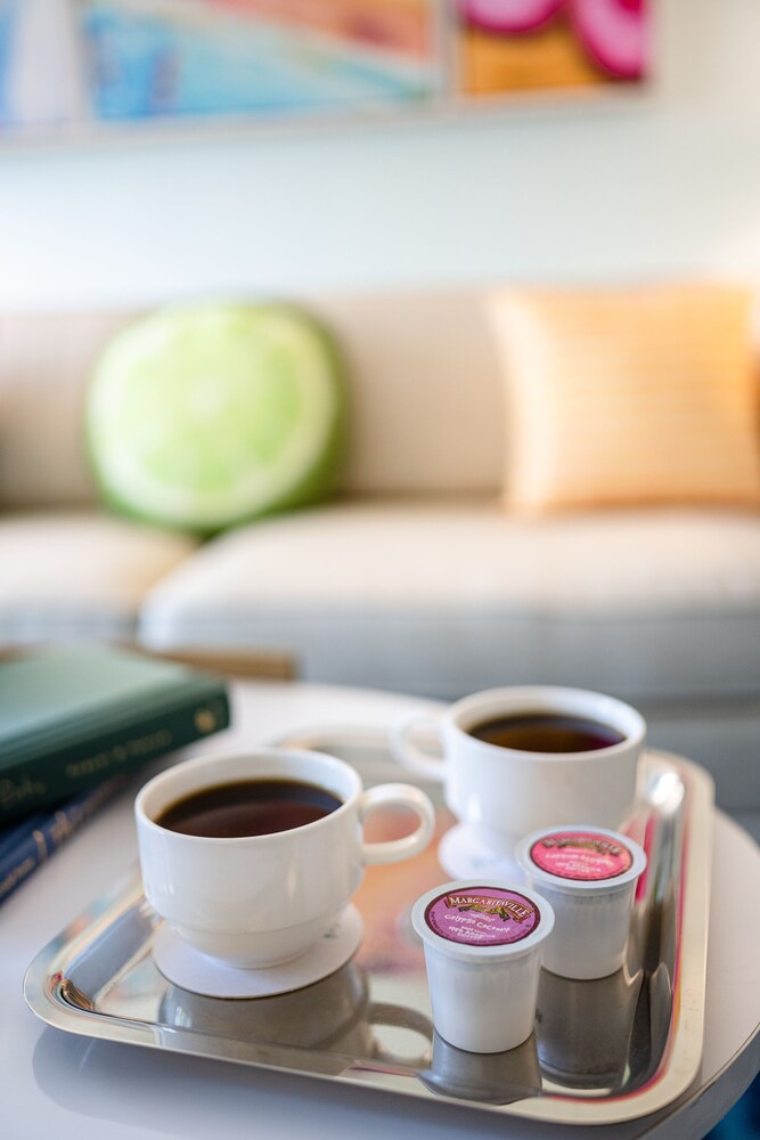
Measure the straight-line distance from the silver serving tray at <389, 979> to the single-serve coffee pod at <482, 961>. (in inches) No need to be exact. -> From the silver serving tray at <389, 979> to the single-serve coffee pod at <482, 961> it is 3 inches.
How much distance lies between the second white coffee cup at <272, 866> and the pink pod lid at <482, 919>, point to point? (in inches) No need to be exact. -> Measured point to point, the second white coffee cup at <272, 866> and the pink pod lid at <482, 919> are 3 inches apart.
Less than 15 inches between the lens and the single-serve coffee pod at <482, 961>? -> no
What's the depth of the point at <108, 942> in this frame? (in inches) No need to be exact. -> In this image, the depth of the point at <108, 942> is roughly 27 inches.
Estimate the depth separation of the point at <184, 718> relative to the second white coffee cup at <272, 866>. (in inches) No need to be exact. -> Compared with the second white coffee cup at <272, 866>, the point at <184, 718> is farther from the lens by 11 inches.
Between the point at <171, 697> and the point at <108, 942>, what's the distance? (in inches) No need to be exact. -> In the real scene, the point at <171, 697> and the point at <108, 942> are separated by 9 inches, point to point.
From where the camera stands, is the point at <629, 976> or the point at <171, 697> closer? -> Depth-wise, of the point at <629, 976> and the point at <171, 697>, the nearer is the point at <629, 976>.
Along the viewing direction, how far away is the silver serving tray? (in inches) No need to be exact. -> The silver serving tray has a depth from the camera of 26 inches.
